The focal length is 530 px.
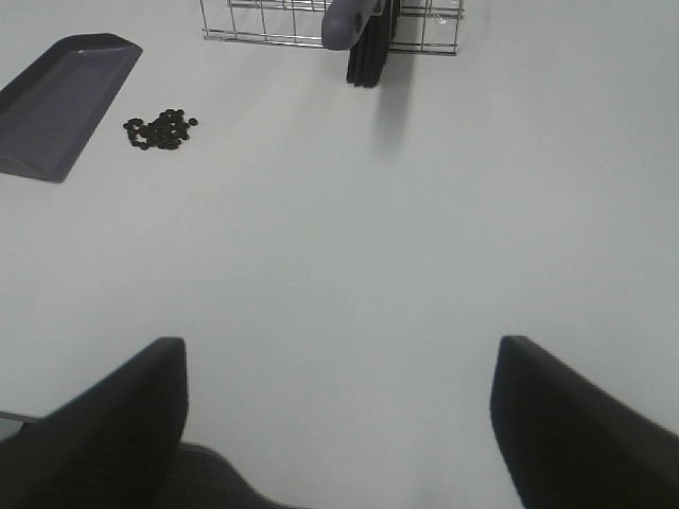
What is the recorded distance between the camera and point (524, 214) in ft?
1.474

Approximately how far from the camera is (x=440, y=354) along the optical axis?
375mm

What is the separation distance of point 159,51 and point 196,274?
33.0 cm

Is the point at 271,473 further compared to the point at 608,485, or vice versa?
the point at 271,473

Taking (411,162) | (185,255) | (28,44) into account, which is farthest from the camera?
(28,44)

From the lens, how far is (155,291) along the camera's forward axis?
419 mm

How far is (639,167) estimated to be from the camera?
47.9 centimetres

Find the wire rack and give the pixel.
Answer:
[278,20]

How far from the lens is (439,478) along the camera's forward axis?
0.326 m

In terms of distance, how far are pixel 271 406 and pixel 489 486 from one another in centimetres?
14.5

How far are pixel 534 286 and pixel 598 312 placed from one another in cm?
4.7

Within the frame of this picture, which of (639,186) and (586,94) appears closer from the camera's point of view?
(639,186)

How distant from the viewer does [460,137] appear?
51.2 cm

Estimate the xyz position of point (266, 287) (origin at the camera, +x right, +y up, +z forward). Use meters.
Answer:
(-0.057, -0.041, 0.416)

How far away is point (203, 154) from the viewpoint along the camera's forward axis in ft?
1.686

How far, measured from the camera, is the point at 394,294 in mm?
407

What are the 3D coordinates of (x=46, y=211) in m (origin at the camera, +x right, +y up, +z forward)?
(-0.261, 0.022, 0.476)

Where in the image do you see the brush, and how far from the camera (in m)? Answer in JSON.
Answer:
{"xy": [360, 27], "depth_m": 0.408}

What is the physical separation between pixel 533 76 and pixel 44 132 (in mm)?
509
